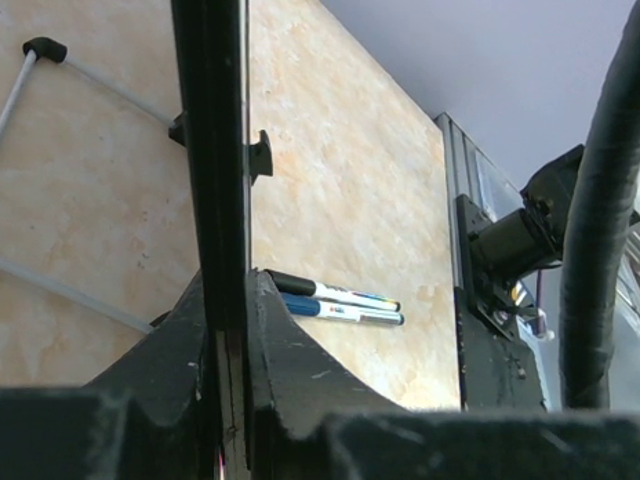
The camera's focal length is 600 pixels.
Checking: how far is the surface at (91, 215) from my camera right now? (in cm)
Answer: 27.9 centimeters.
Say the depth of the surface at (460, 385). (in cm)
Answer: 48.4 centimeters.
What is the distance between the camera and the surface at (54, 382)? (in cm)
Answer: 22.2 centimeters.
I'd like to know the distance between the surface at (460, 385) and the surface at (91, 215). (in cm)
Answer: 32.2 centimeters.
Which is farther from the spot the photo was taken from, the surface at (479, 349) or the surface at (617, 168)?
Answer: The surface at (479, 349).
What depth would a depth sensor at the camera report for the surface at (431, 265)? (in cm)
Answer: 56.4 centimeters.
